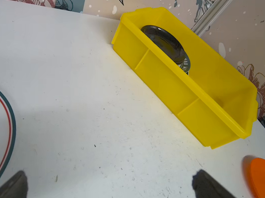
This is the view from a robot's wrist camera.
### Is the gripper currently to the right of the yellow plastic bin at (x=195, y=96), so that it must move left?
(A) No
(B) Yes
A

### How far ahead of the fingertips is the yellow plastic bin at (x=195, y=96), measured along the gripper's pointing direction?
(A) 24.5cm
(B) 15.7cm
A

